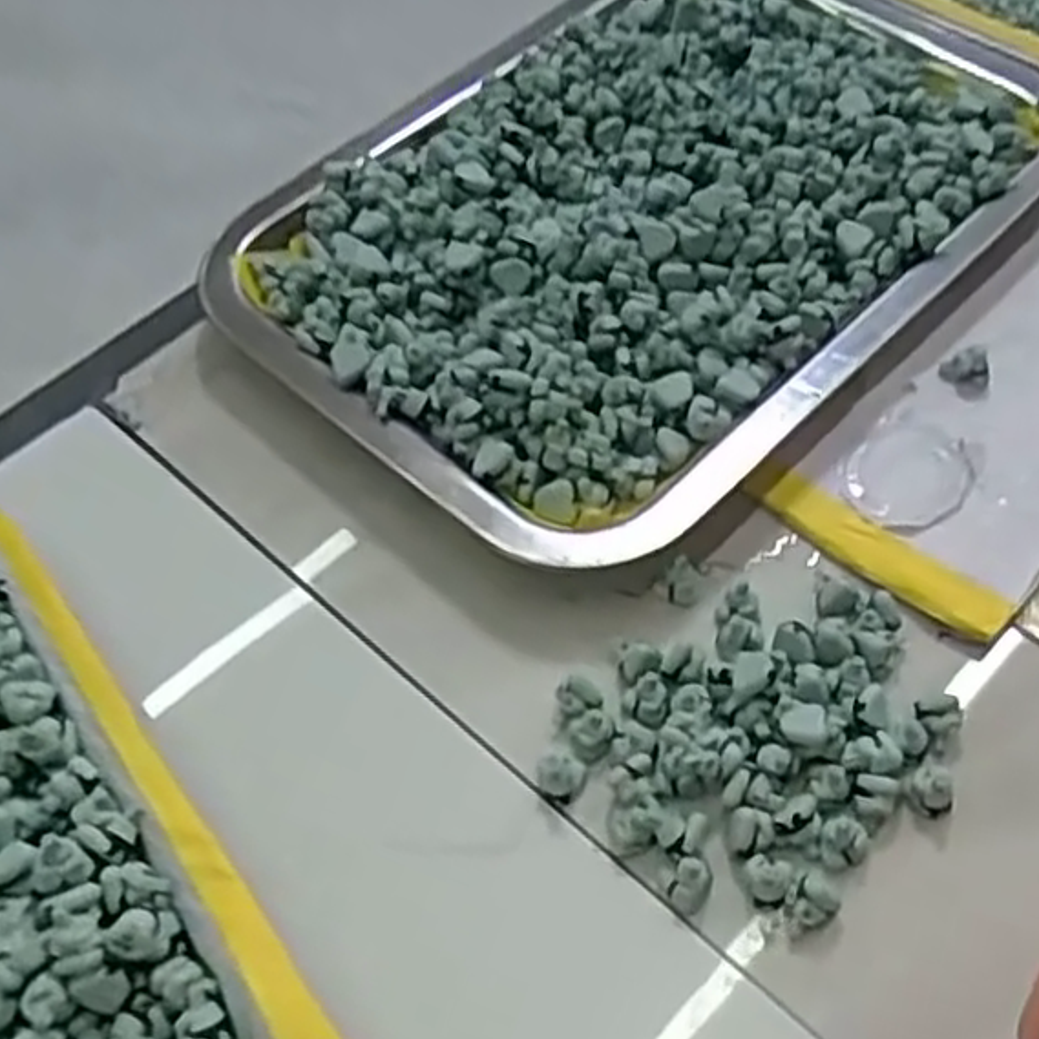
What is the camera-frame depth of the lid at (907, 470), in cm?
35.2
